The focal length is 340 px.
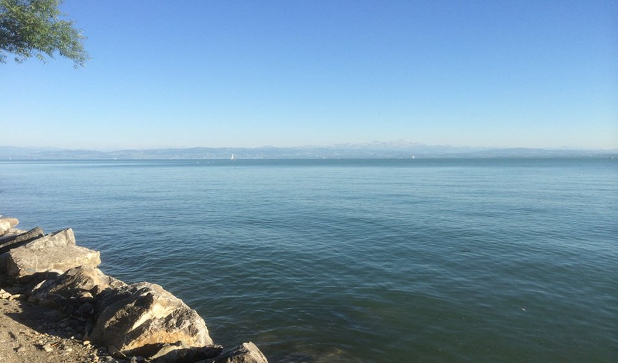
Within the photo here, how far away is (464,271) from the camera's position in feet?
60.1

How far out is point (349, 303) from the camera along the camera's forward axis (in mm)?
14789

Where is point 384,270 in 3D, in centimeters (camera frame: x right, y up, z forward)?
(416, -488, 1873)

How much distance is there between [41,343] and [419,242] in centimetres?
2102

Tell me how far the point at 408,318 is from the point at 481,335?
2.60 meters

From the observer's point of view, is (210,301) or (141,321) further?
(210,301)

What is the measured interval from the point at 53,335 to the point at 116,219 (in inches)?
1040

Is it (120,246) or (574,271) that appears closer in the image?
(574,271)

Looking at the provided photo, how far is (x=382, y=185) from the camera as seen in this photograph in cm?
6888

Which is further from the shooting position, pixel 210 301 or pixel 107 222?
pixel 107 222

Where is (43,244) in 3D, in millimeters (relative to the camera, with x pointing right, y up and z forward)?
(-13518, -3190, 17312)

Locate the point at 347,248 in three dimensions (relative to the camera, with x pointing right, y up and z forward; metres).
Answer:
(2.63, -4.51, 23.03)

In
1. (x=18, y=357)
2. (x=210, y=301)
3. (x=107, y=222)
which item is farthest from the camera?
(x=107, y=222)

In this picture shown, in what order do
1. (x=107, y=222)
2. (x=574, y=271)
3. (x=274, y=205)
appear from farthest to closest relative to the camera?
(x=274, y=205)
(x=107, y=222)
(x=574, y=271)

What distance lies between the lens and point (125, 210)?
130 feet

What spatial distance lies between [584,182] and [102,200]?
89452 millimetres

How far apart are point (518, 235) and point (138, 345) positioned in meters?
26.1

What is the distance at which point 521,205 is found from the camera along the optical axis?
4006cm

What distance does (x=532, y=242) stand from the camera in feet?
78.3

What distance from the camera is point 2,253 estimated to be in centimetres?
1789

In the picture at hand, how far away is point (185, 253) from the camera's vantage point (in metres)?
22.3

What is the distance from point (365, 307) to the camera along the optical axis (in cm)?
1447

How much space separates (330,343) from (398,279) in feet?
22.1
